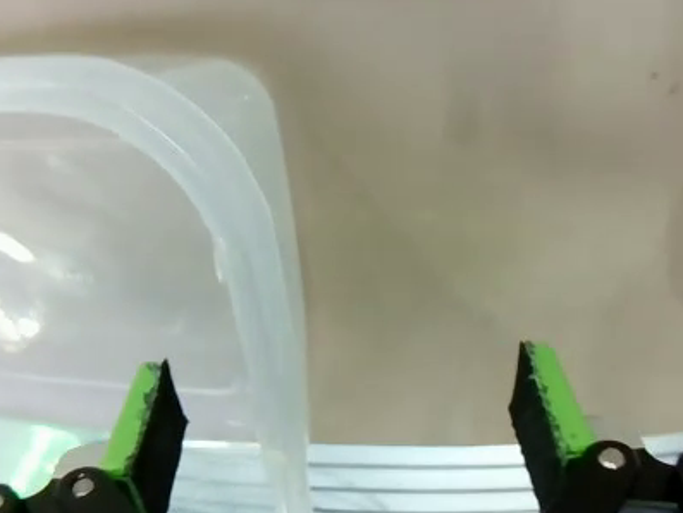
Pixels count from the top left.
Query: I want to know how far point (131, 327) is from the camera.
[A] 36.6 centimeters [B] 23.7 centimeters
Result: [B] 23.7 centimeters
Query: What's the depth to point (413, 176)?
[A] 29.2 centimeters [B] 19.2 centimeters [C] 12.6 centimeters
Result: [B] 19.2 centimeters
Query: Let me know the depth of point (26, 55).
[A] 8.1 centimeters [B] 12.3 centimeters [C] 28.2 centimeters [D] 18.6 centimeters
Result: [D] 18.6 centimeters
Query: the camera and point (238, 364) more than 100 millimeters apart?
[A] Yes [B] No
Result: [A] Yes
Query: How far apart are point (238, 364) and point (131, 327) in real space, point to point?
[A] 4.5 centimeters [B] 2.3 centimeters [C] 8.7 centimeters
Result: [A] 4.5 centimeters
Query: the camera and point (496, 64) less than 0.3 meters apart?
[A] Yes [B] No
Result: [A] Yes
